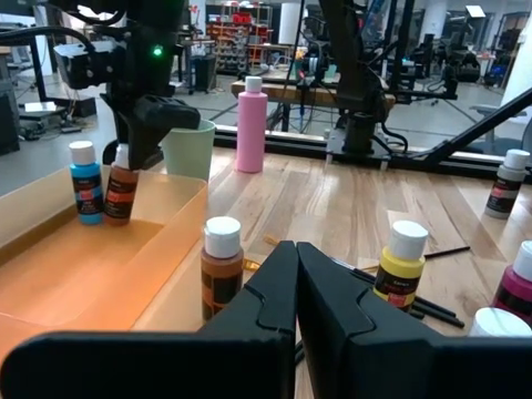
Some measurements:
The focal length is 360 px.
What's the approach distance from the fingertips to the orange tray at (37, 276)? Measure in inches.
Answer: Approximately 8.1 inches.
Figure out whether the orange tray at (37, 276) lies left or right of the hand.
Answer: It's left for the orange tray at (37, 276).
